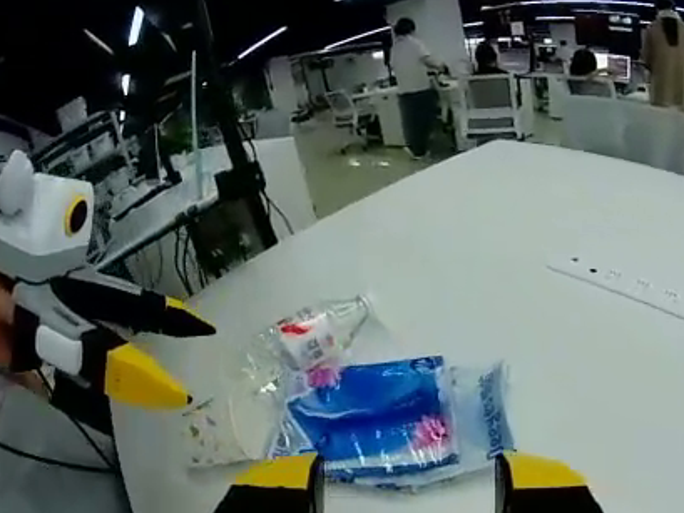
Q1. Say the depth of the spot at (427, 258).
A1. That's 50.1 centimetres.

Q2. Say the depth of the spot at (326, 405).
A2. That's 28.3 centimetres.

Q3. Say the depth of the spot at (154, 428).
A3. That's 34.6 centimetres.

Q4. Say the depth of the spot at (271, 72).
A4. That's 498.1 centimetres.

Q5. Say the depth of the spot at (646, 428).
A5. That's 18.2 centimetres.

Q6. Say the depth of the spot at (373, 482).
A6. That's 22.4 centimetres.

